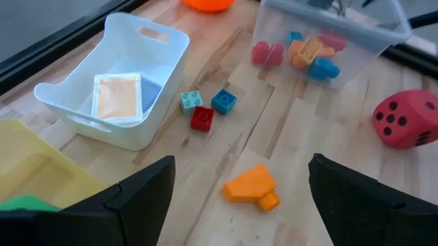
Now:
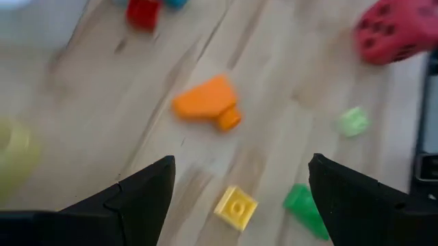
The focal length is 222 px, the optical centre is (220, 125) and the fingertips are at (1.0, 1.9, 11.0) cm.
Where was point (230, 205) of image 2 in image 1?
out of view
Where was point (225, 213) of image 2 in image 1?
out of view
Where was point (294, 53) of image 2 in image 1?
[321, 143]
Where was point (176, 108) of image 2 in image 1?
[227, 190]
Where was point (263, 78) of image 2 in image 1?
[296, 165]
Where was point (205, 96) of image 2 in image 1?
[250, 181]
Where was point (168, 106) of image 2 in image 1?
[219, 189]
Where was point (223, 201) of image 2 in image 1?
out of view
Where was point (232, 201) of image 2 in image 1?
out of view
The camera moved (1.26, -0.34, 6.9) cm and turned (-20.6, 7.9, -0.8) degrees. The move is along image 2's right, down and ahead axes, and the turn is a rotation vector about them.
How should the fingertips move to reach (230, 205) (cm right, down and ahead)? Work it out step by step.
Same point in image 1: out of view, so can't triangulate
Estimated depth ≈ 22.8 cm
Right of the camera = (x − centre x) × depth / focal length = (230 − 220) × 22.8 / 222 = 1.0 cm
Down from the camera = (y − centre y) × depth / focal length = (205 − 125) × 22.8 / 222 = 8.2 cm
From the fingertips = (right, down, depth) − fingertips = (1.0, 8.2, 22.8) − (1.0, 1.9, 11.0) = (0.0, 6.3, 11.8) cm
Between the fingers? no
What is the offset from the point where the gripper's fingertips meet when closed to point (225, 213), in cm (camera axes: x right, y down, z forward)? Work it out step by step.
Same point in image 1: out of view, so can't triangulate
Estimated depth ≈ 22.5 cm
Right of the camera = (x − centre x) × depth / focal length = (225 − 220) × 22.5 / 222 = 0.5 cm
Down from the camera = (y − centre y) × depth / focal length = (213 − 125) × 22.5 / 222 = 8.9 cm
From the fingertips = (right, down, depth) − fingertips = (0.5, 8.9, 22.5) − (1.0, 1.9, 11.0) = (-0.5, 7.0, 11.5) cm
Between the fingers? no
